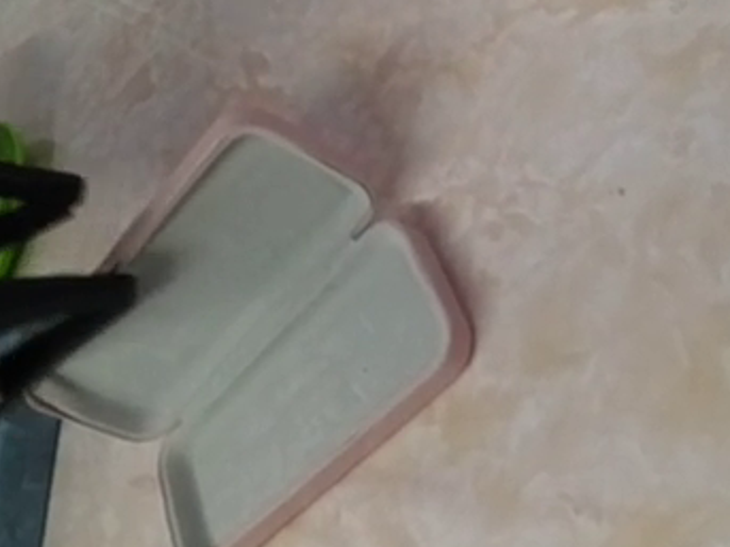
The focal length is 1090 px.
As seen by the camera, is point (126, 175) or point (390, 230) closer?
point (390, 230)

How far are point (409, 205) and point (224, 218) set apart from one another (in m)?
0.071

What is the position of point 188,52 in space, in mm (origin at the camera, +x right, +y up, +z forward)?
(-96, 119, 579)

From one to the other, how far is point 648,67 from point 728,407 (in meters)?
0.121

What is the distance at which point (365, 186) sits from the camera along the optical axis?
397 millimetres

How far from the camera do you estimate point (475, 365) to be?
1.225 feet

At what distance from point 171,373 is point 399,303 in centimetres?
11.5

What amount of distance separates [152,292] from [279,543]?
0.361ft

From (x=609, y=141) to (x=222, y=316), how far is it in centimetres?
17.3

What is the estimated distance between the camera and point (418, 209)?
0.415 metres

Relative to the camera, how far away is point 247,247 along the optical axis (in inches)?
16.34

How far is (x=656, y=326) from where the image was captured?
32.4cm

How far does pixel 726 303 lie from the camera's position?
309 millimetres

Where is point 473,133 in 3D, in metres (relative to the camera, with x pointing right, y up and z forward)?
(0.041, 0.053, 0.404)

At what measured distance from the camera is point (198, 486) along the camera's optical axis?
465 mm

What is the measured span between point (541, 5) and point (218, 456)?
229 mm

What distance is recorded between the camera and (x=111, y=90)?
2.073 ft

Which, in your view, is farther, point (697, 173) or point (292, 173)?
point (292, 173)

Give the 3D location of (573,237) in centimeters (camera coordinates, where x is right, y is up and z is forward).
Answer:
(6.9, 1.2, 35.7)

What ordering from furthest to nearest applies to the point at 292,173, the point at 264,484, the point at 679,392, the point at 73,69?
the point at 73,69
the point at 264,484
the point at 292,173
the point at 679,392

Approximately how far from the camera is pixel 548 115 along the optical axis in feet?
1.245

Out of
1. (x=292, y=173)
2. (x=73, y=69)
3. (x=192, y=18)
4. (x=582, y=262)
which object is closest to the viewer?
(x=582, y=262)

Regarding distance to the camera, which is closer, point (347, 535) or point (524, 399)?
point (524, 399)
